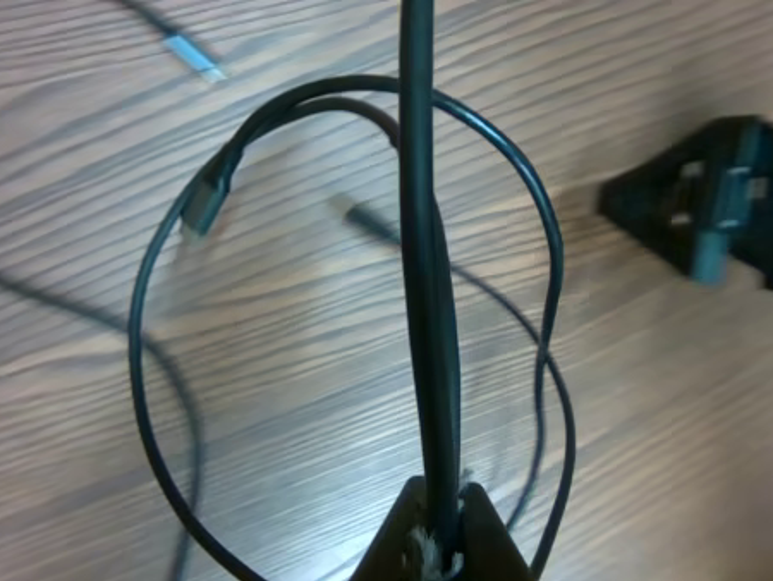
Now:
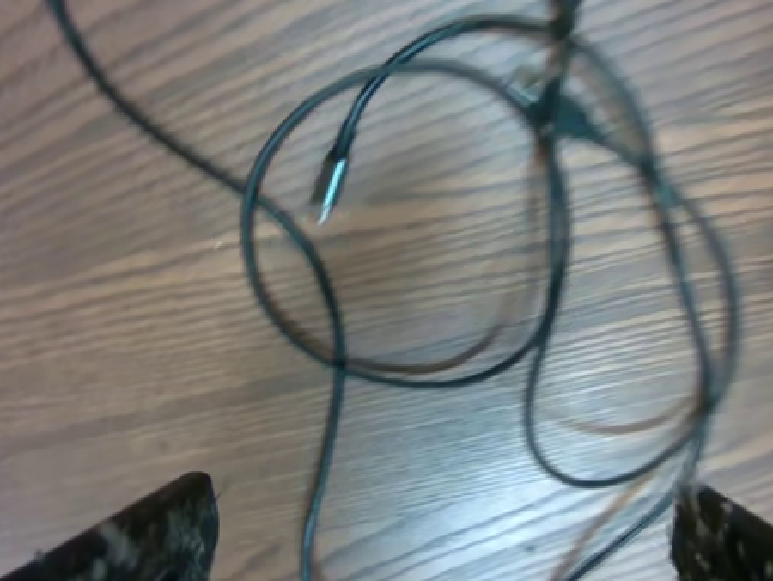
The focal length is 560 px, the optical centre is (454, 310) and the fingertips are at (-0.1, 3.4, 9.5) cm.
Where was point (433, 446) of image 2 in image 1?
[249, 525]
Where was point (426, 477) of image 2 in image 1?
[247, 555]
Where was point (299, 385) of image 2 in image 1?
[106, 493]
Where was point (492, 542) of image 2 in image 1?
out of view
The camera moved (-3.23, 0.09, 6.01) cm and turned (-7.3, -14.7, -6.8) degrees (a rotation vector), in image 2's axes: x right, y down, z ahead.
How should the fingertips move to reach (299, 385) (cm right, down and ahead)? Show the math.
Same point in image 1: (106, 493)
Lens distortion: small, but the point shifts too little to triangulate reliably
Estimated depth ≈ 27.6 cm
Right of the camera = (x − centre x) × depth ÷ focal length = (299 − 454) × 27.6 ÷ 560 = -7.6 cm
Down from the camera = (y − centre y) × depth ÷ focal length = (385 − 310) × 27.6 ÷ 560 = 3.7 cm
From the fingertips = (right, down, depth) − fingertips = (-7.6, 3.7, 27.6) − (-0.1, 3.4, 9.5) = (-7.5, 0.3, 18.1) cm
Is that point where the fingertips would close? no
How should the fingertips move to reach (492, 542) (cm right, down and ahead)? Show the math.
Same point in image 1: out of view, so can't triangulate
Estimated depth ≈ 30.3 cm
Right of the camera = (x − centre x) × depth ÷ focal length = (492 − 454) × 30.3 ÷ 560 = 2.1 cm
Down from the camera = (y − centre y) × depth ÷ focal length = (542 − 310) × 30.3 ÷ 560 = 12.6 cm
From the fingertips = (right, down, depth) − fingertips = (2.1, 12.6, 30.3) − (-0.1, 3.4, 9.5) = (2.2, 9.2, 20.8) cm
Is that point where the fingertips would close? no
